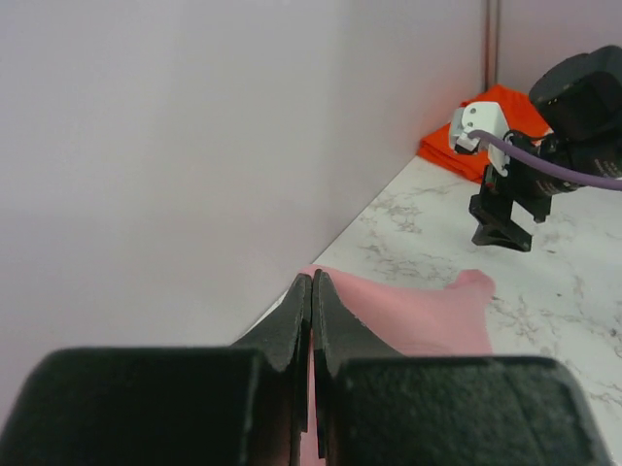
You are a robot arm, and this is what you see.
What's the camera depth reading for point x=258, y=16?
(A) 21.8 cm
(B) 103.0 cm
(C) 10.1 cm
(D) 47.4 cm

D

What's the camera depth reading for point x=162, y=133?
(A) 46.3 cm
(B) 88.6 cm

A

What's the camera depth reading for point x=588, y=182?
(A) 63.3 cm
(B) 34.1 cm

B

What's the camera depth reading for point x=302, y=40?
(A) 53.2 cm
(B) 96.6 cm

A

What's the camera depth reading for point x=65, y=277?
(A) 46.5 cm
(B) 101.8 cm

A

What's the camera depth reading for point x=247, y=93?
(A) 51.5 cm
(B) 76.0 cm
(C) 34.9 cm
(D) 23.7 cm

A

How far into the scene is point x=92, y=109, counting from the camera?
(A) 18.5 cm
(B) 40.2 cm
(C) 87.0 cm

B

